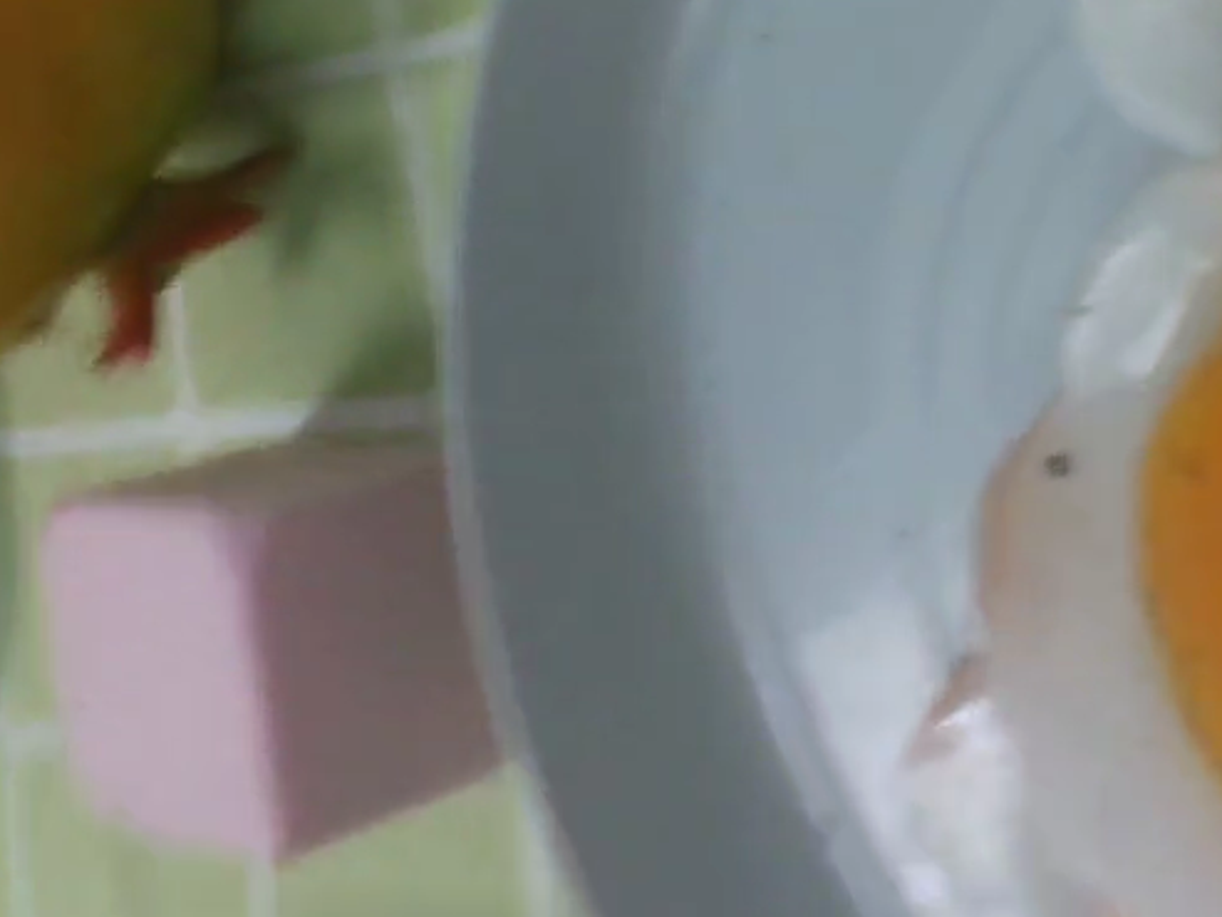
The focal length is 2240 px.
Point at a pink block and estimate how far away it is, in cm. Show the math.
Pixel: (273, 717)
Edge pixels: (224, 460), (303, 851)
Span in the image = √((303 - 224)² + (851 - 460)²) = 399 px
True span ≈ 4.1 cm
Depth = focal length · true span / span in the image = 2240 · 4.1 / 399 = 23.0 cm
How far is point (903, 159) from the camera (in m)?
0.20
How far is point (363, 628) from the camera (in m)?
0.23
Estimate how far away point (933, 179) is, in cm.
20.1
